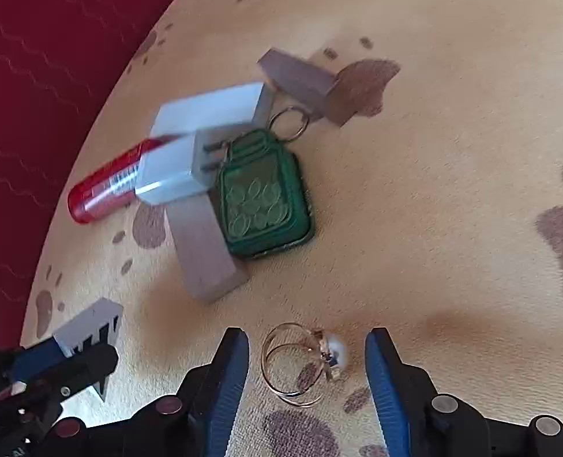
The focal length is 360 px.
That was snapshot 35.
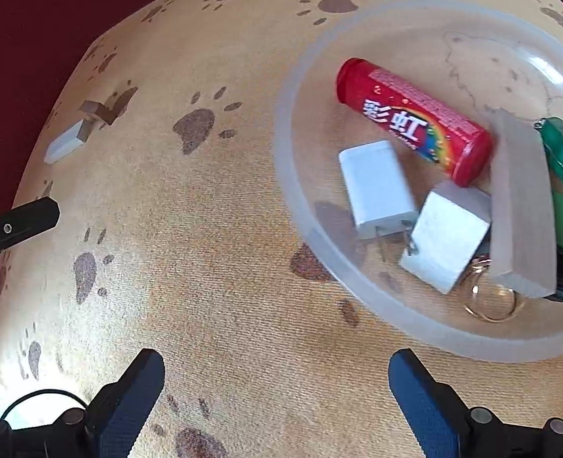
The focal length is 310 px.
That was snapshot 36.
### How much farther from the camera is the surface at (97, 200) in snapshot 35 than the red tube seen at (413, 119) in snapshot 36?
9.9 centimetres

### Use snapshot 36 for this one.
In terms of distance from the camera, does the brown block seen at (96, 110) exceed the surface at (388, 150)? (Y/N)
Y

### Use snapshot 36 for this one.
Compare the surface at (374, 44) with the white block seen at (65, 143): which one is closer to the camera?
The surface at (374, 44)

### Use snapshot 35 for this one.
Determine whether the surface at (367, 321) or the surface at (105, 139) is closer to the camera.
The surface at (367, 321)

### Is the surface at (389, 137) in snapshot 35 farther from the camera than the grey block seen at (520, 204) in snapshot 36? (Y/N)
Y

